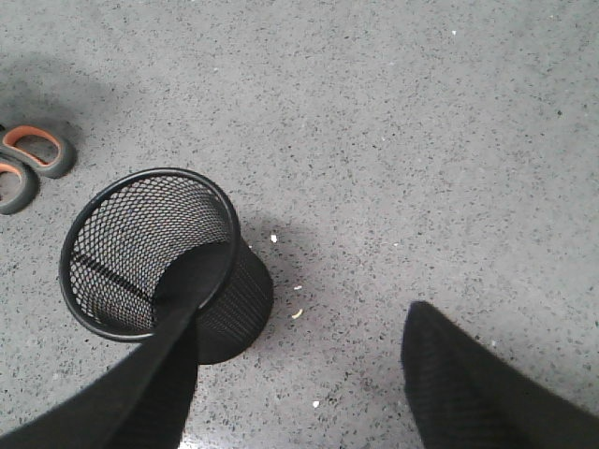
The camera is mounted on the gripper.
<question>Robot, how far forward along the gripper's pointing direction is the scissors from your fingertips?
[A] 157 mm [B] 277 mm [C] 89 mm [D] 50 mm</question>
<answer>B</answer>
<question>Looking at the image, is the scissors situated on the gripper's left or right?
[A] right [B] left</question>
<answer>B</answer>
